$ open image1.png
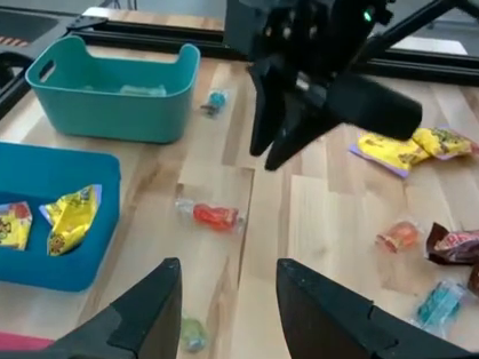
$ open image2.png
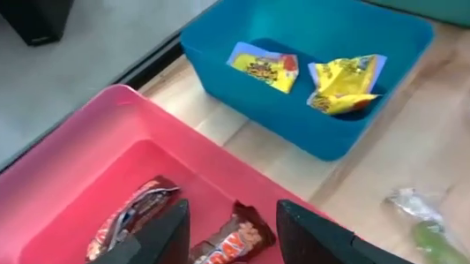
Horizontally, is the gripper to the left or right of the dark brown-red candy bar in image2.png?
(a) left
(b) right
b

